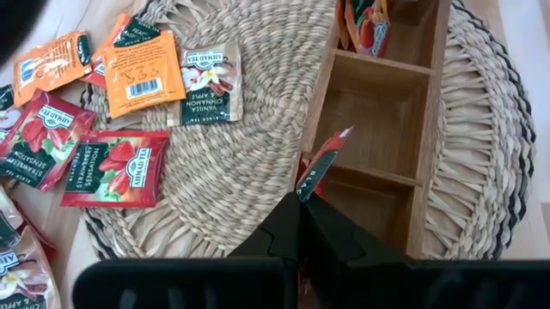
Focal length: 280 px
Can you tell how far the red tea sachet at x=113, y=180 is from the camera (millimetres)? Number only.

218

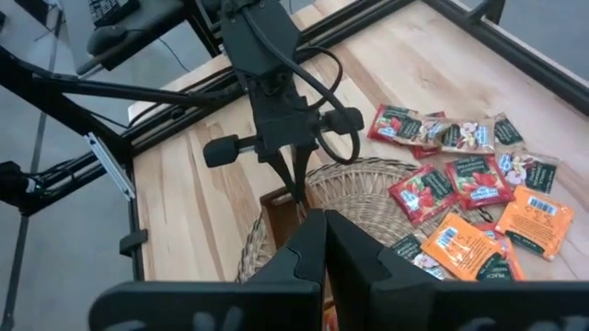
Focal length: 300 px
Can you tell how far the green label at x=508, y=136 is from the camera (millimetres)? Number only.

434

